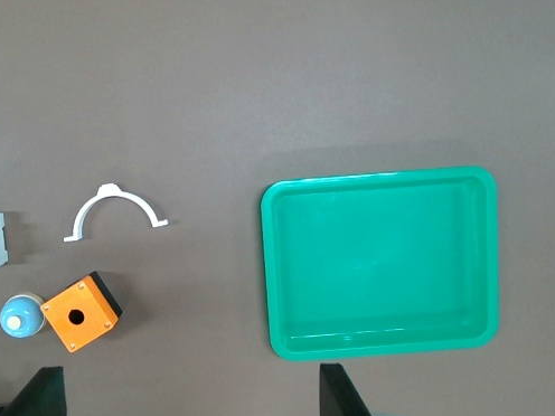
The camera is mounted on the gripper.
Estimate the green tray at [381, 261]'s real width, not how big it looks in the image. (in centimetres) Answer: About 33 centimetres across.
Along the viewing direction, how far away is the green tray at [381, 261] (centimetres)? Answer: Around 64 centimetres.
